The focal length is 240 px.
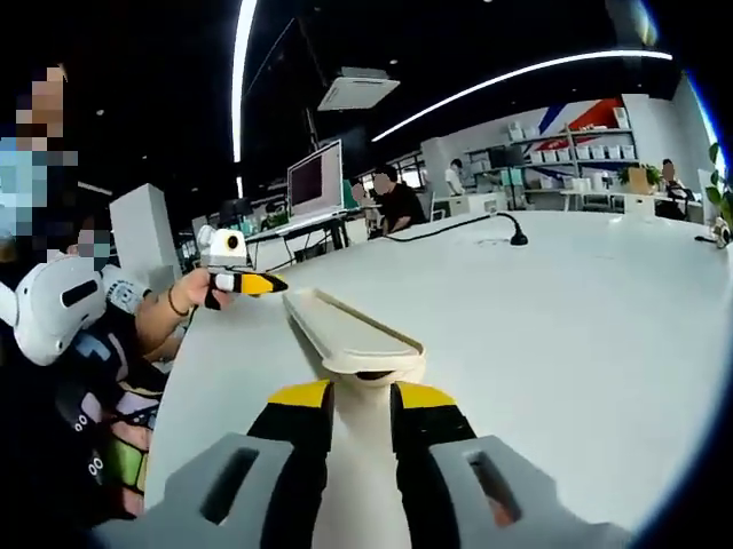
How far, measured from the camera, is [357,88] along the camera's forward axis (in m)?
2.49

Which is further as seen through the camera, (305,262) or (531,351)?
(305,262)

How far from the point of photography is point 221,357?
0.784 ft

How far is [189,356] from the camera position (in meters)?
0.25

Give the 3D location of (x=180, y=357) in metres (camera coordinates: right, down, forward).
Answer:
(-0.253, 0.116, 0.250)

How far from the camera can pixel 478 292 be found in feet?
0.85

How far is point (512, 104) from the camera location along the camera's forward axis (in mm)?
3428

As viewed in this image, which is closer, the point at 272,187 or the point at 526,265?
the point at 526,265

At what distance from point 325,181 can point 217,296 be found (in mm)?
568

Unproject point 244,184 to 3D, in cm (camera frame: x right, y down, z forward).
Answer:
(-274.1, -205.9, 485.6)

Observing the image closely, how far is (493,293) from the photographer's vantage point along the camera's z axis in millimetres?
246

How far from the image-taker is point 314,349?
226mm

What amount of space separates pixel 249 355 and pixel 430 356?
0.624 ft

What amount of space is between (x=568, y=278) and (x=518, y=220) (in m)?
0.53

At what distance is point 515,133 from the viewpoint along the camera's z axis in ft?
11.58

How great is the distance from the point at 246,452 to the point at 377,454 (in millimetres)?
77

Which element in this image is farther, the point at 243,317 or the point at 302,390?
the point at 243,317

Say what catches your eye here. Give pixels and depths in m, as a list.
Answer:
- tabletop [550,343]: 0.138 m
- cutlery case [349,332]: 0.182 m
